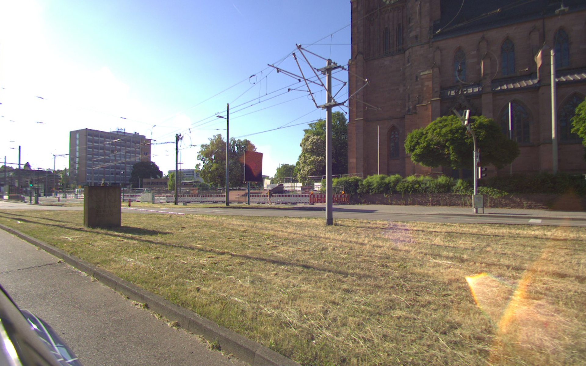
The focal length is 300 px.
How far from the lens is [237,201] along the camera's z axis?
151ft

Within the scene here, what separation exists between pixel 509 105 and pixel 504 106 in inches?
21.7

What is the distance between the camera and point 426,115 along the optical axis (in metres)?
36.9

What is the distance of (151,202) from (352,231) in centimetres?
3483

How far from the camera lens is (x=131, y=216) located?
2123 centimetres

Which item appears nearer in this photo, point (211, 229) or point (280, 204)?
point (211, 229)

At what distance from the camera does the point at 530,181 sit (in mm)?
23015

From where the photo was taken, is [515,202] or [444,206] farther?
[444,206]

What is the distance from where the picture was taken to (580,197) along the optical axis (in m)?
21.0

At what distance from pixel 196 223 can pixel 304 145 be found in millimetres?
50376

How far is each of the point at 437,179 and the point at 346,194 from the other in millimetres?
10663

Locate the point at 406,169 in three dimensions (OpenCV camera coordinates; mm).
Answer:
(15947, -1604, 41175)

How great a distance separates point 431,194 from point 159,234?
23940 mm

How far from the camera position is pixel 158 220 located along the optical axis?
57.8ft

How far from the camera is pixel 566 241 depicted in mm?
8402

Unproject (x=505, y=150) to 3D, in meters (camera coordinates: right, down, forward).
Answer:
(16.43, -2.34, 23.09)

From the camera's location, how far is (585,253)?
6920 mm

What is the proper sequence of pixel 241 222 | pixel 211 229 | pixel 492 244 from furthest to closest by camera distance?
1. pixel 241 222
2. pixel 211 229
3. pixel 492 244

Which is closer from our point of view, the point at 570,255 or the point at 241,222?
the point at 570,255

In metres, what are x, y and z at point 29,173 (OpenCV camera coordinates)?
(-36.53, -1.19, 42.89)

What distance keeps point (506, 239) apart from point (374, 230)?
430cm

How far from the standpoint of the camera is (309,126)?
73.5 metres

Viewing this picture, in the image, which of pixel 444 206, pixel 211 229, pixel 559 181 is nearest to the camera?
pixel 211 229
